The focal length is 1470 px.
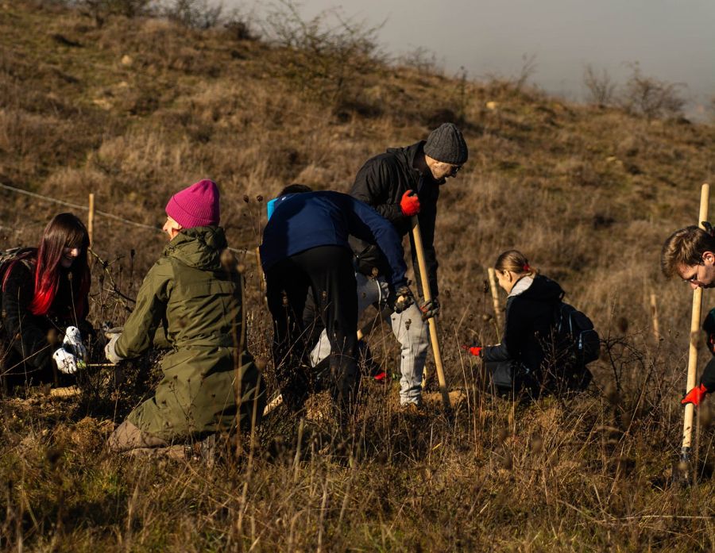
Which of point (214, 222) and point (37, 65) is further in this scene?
point (37, 65)

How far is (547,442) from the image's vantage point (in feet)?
25.4

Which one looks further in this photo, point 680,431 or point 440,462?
point 680,431

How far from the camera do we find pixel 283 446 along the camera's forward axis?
23.2 feet

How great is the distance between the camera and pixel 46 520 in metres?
6.08

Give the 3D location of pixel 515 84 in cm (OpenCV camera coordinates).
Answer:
(510, -622, 4747)

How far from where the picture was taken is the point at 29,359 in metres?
7.96

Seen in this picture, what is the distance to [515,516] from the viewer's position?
6750 millimetres

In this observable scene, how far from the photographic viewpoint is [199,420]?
638cm

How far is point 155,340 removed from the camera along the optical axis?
22.5 ft

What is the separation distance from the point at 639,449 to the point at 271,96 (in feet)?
89.3

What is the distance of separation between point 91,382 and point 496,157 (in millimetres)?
26912

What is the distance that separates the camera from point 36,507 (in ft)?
20.2

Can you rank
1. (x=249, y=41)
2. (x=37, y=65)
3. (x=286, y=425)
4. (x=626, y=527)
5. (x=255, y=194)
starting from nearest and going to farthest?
(x=626, y=527)
(x=286, y=425)
(x=255, y=194)
(x=37, y=65)
(x=249, y=41)

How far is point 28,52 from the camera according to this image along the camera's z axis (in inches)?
1303

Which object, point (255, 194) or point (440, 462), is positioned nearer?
point (440, 462)

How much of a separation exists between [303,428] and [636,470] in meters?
1.78

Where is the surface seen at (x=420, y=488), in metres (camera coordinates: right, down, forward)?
(0.29, 0.99, 6.84)

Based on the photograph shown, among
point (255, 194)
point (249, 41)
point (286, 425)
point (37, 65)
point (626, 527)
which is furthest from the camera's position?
point (249, 41)

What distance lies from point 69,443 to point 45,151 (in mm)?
17925

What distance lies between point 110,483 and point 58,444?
0.63 metres

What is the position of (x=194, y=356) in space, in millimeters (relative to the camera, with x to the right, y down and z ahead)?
(-708, 348, 6371)

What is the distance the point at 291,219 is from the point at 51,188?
15.2 m
